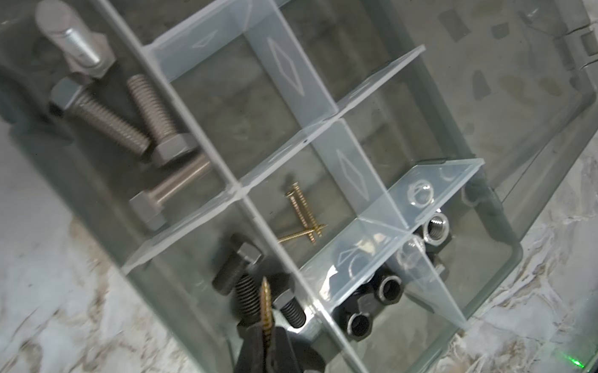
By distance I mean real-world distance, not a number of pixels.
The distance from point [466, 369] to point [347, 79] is 0.249 m.
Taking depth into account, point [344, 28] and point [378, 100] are 0.055 m apart.
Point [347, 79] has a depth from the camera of 0.212 m.
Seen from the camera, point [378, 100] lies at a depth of 0.223 m.
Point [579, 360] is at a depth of 0.310 m.
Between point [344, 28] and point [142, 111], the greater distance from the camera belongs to point [344, 28].
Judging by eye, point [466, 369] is 0.263 m from the camera.
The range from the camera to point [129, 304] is 0.170 m.
